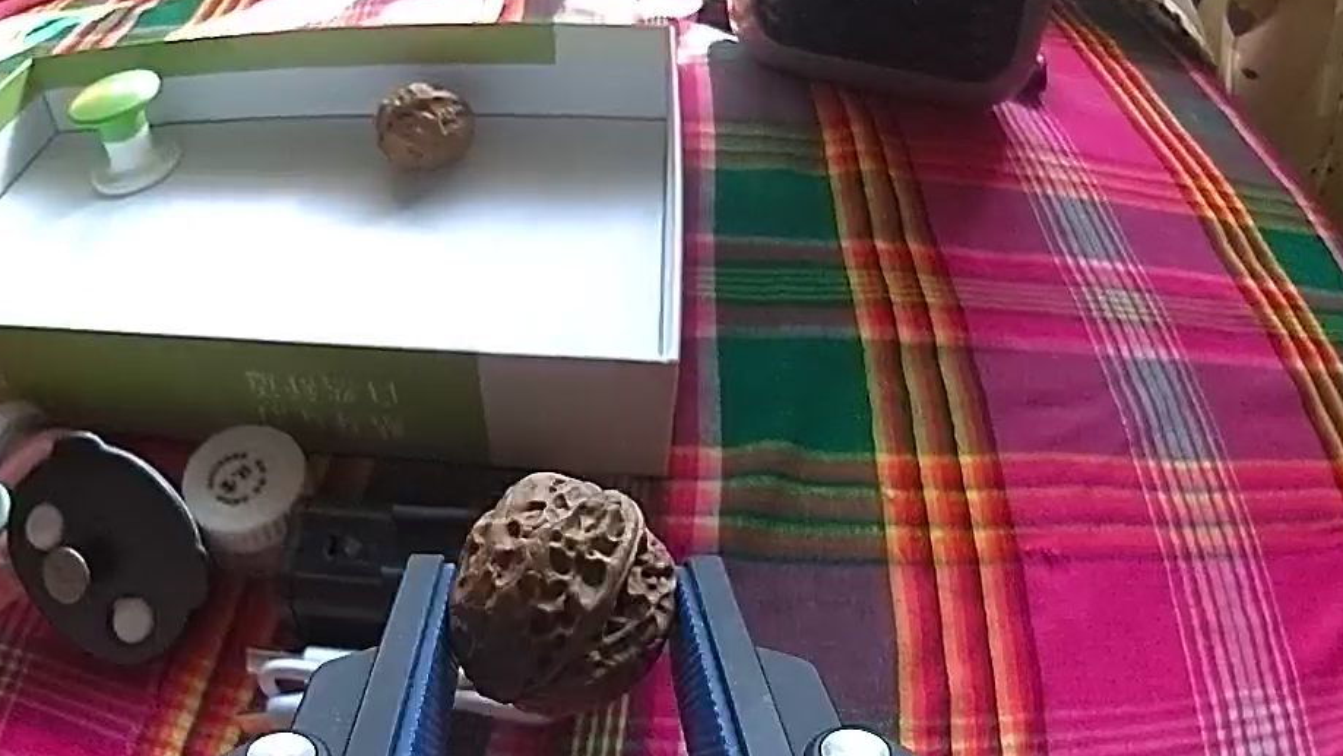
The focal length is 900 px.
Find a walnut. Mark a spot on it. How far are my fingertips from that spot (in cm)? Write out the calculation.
Where the fingertips would meet: at (562, 605), depth ≈ 12.9 cm
Walnut: at (564, 587), depth ≈ 10.5 cm
Ahead = object depth - fingertip depth = 10.5 - 12.9 = -2.4 cm
Right of the fingertips ≈ 0.0 cm
Down from the fingertips ≈ -0.9 cm
Straight-line distance = √(ahead² + right² + down²) = √((-2.4)² + 0.0² + (-0.9)²) = 2.6 cm
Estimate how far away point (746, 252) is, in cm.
24.3
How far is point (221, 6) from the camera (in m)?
0.384
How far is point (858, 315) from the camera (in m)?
0.224
